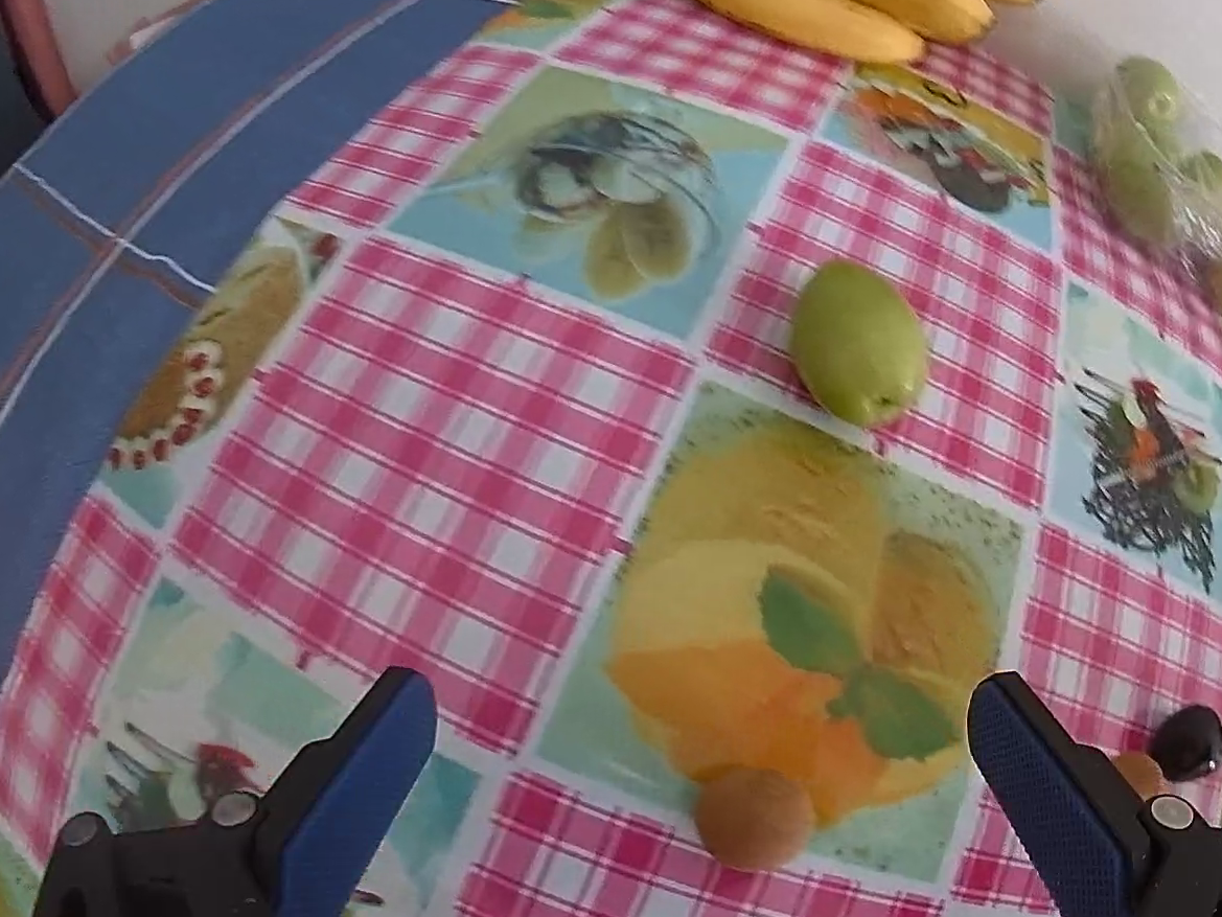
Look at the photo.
depth of the small brown fruit located at (752, 817)
Answer: 5.0in
Tell me the width of the green fruit located at (856, 335) in the real world.
Answer: 1.8in
Please estimate how far the small brown fruit located at (752, 817) lies from the green fruit located at (856, 335).
Answer: 4.9in
How far away does the green fruit located at (856, 335) sit from the point where this was shot?
Answer: 6.5in
